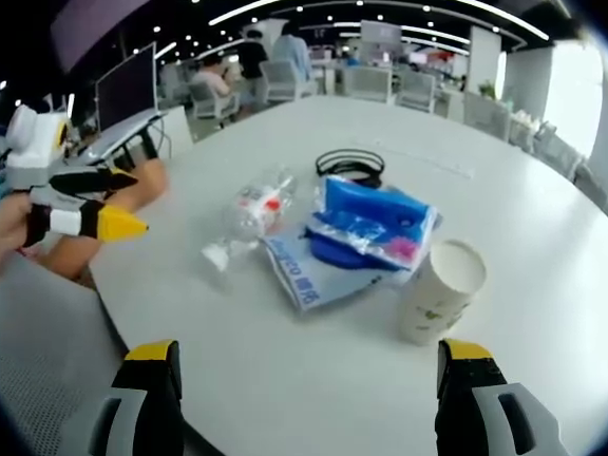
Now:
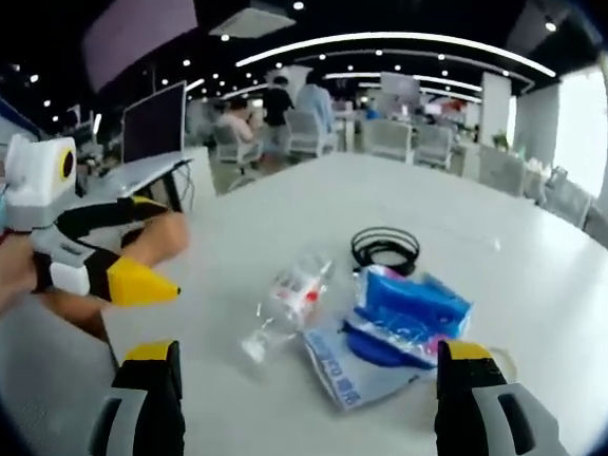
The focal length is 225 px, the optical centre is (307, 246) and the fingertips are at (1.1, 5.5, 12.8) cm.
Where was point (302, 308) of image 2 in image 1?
[263, 215]
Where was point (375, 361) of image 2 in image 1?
[337, 264]
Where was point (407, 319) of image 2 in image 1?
[368, 222]
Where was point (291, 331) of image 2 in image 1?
[253, 239]
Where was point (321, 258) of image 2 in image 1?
[284, 175]
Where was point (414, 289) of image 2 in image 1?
[373, 193]
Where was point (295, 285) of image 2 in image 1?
[254, 195]
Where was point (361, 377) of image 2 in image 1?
[322, 279]
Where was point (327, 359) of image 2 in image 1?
[285, 259]
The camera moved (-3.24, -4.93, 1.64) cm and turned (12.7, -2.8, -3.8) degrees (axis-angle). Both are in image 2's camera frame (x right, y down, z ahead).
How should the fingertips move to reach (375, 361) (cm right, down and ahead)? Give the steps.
Same point in image 1: (337, 264)
Lens distortion: too large to triangulate
Depth ≈ 20.6 cm
Right of the camera ≈ 7.1 cm
Down from the camera ≈ 12.1 cm
Offset = (right, down, depth) - fingertips = (7.1, 12.1, 20.6) - (1.1, 5.5, 12.8) = (6.0, 6.6, 7.8) cm
Between the fingers? no
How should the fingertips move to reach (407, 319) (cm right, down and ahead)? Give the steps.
Same point in image 1: (368, 222)
Lens distortion: too large to triangulate
Depth ≈ 22.1 cm
Right of the camera ≈ 11.1 cm
Down from the camera ≈ 8.1 cm
Offset = (right, down, depth) - fingertips = (11.1, 8.1, 22.1) - (1.1, 5.5, 12.8) = (10.0, 2.6, 9.3) cm
Between the fingers? no
